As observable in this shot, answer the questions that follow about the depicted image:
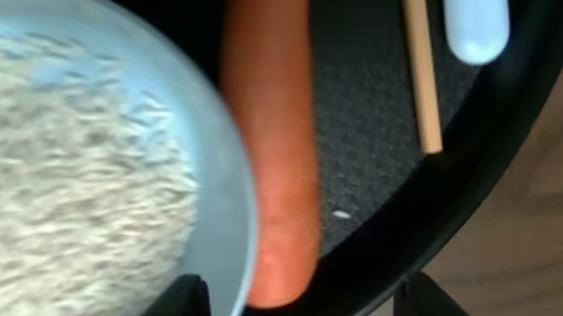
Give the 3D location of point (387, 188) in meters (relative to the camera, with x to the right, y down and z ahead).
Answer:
(0.036, 0.010, 0.199)

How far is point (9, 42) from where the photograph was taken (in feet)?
0.523

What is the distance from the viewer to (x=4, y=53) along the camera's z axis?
16.0 centimetres

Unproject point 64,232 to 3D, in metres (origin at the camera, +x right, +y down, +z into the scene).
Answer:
(-0.062, 0.021, 0.172)

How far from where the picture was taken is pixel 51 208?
17.0 centimetres

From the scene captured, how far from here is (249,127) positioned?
17.0cm

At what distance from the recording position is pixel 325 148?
192 millimetres

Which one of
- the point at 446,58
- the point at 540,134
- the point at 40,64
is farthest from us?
the point at 540,134

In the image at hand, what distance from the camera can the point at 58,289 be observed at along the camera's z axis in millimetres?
175

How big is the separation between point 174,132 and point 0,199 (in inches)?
1.97

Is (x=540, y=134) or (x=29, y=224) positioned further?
(x=540, y=134)

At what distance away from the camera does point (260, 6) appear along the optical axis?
0.542 ft

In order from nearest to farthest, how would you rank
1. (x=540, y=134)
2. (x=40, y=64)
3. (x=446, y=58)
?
1. (x=40, y=64)
2. (x=446, y=58)
3. (x=540, y=134)

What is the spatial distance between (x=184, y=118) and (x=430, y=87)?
79 millimetres

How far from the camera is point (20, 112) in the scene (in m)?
0.165

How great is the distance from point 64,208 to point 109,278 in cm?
2.5

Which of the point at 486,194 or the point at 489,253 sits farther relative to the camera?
the point at 489,253

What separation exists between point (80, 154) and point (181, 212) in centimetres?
3.3

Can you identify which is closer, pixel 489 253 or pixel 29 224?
pixel 29 224

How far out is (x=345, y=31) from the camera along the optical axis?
18.4 centimetres

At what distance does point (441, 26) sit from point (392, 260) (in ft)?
0.257

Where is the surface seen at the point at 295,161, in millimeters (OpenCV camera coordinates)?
(4, 1, 174)

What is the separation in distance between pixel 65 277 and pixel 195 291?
0.335ft
